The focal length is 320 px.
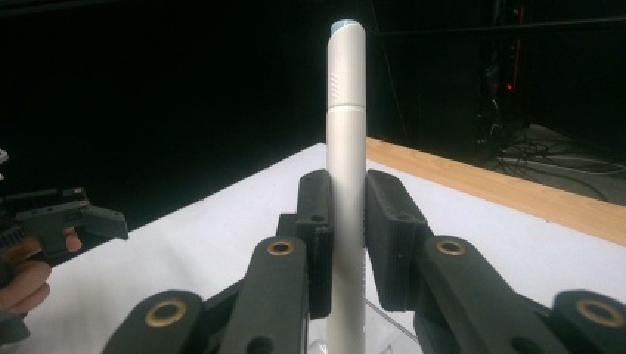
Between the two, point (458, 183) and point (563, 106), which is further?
point (563, 106)

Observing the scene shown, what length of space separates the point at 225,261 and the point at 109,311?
4.95 inches

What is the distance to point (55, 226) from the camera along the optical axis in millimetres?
268

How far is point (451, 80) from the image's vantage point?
1476 mm

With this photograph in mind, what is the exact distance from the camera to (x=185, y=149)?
3.130ft

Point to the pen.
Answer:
[347, 139]

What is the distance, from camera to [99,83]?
792 mm

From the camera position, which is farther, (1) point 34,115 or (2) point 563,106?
(2) point 563,106

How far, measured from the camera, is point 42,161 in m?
0.750

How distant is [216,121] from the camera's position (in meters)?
1.005

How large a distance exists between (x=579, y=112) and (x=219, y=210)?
1.774 meters

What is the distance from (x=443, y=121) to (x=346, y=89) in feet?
5.284

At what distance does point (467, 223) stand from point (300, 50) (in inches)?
39.24

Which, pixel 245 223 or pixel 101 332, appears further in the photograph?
pixel 245 223

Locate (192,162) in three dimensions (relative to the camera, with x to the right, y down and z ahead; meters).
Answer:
(-0.365, -0.042, 0.973)

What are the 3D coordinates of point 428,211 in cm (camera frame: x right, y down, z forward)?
(14.1, 4.2, 39.0)

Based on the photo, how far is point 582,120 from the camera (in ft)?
4.954

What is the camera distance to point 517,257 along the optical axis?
0.307m
